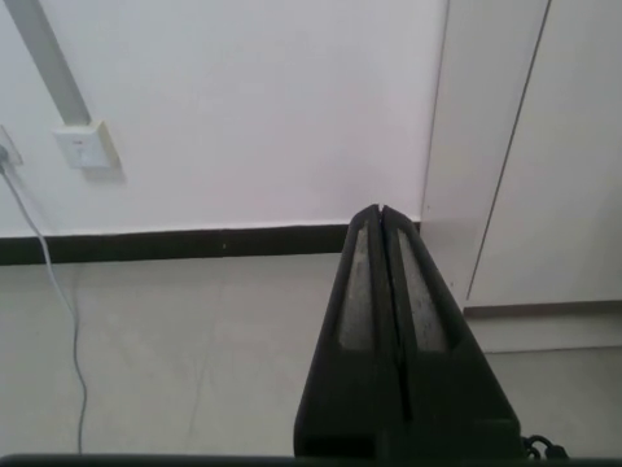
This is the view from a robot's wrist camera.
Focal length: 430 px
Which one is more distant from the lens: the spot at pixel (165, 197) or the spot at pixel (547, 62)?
spot at pixel (165, 197)
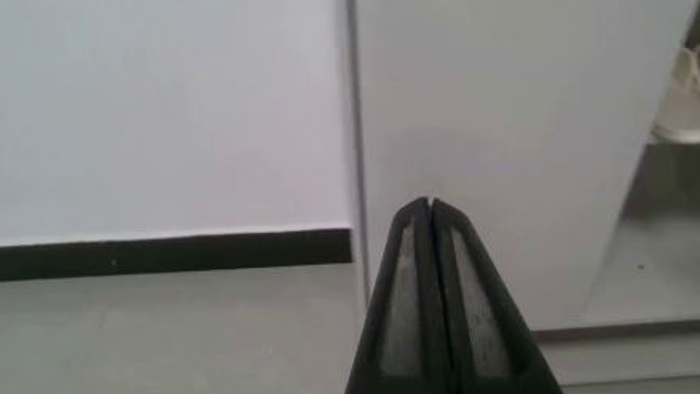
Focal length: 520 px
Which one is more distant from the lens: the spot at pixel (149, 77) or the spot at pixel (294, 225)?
spot at pixel (294, 225)
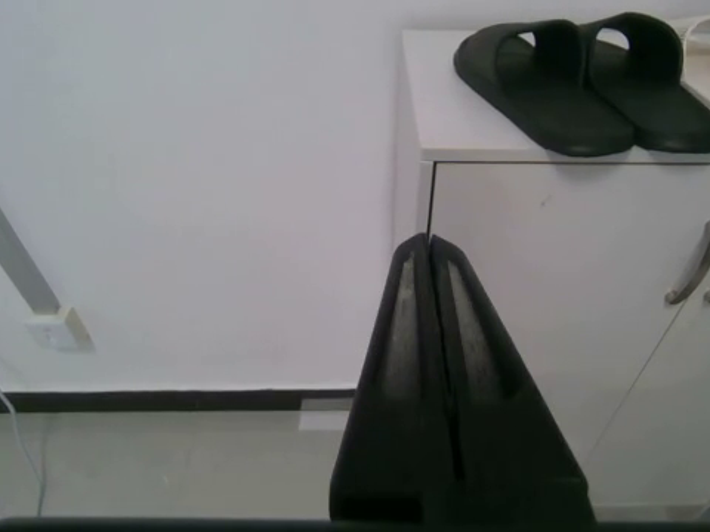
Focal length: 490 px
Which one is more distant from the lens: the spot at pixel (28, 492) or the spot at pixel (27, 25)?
spot at pixel (28, 492)
